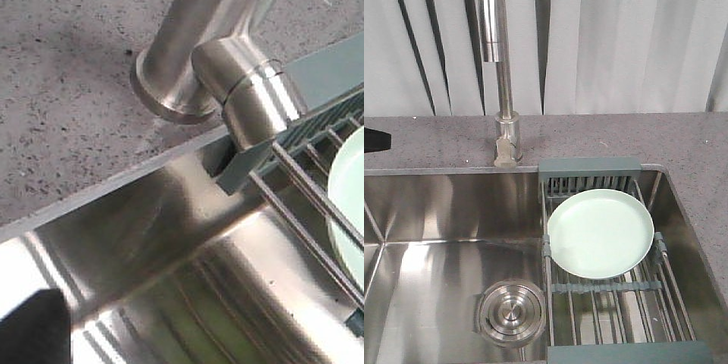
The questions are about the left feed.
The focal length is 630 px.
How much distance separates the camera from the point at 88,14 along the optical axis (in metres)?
0.37

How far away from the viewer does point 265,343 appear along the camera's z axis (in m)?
0.49

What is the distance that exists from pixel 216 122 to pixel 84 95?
0.07 m

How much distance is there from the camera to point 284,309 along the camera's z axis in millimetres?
490

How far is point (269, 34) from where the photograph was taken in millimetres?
436

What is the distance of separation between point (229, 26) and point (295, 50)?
5.81 inches

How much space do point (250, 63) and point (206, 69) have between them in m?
0.02

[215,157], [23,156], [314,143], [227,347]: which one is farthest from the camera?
[227,347]

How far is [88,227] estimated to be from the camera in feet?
1.08

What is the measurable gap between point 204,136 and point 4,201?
0.12 m

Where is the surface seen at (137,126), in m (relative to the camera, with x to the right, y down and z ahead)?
(-0.023, -0.029, 0.337)

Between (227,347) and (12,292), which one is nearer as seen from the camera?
(12,292)

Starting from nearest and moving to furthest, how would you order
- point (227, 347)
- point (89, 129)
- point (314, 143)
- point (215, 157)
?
1. point (89, 129)
2. point (215, 157)
3. point (314, 143)
4. point (227, 347)

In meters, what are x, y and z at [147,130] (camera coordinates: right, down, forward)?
(-0.018, -0.027, 0.337)

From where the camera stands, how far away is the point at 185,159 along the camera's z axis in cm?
35.5

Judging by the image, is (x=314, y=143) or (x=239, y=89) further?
(x=314, y=143)

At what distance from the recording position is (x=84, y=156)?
0.31 metres

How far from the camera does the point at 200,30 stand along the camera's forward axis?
1.008ft

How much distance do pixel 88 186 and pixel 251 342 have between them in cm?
24.8

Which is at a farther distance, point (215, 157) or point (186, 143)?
point (215, 157)

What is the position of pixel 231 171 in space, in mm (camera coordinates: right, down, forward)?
(33, -6, 419)

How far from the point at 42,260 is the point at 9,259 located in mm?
22

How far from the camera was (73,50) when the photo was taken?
35.2 centimetres
